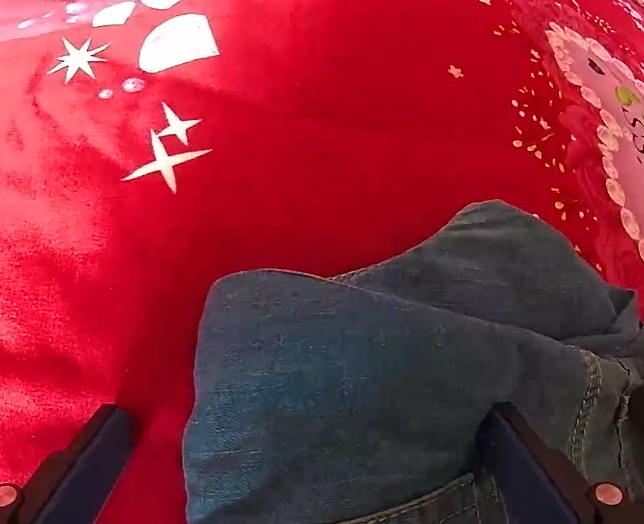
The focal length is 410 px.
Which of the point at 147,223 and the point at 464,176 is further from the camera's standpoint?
the point at 464,176

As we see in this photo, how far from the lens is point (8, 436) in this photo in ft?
0.288

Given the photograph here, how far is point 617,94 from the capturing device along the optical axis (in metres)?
0.244

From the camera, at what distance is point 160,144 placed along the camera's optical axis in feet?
0.433

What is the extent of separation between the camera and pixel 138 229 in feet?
0.393

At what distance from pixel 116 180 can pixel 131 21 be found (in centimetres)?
8.9

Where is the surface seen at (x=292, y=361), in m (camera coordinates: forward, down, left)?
(0.089, 0.022, 0.007)

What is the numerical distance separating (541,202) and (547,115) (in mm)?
67

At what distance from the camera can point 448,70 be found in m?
0.185

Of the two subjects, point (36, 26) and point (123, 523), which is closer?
point (123, 523)

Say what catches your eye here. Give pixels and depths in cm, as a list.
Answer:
- red bed (326, 132): 15.1 cm
- folded pants (366, 385): 8.9 cm
- bright red plush floral blanket (326, 86): 15.9 cm

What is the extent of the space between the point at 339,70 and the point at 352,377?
5.23 inches

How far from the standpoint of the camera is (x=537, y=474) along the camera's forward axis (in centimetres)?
7.2

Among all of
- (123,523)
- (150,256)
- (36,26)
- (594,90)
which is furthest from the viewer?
(594,90)

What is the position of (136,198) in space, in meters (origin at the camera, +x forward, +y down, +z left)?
(0.123, -0.021, 0.060)

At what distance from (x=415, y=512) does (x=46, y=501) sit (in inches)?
3.40

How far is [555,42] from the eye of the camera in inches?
9.54

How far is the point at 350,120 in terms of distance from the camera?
0.156 meters
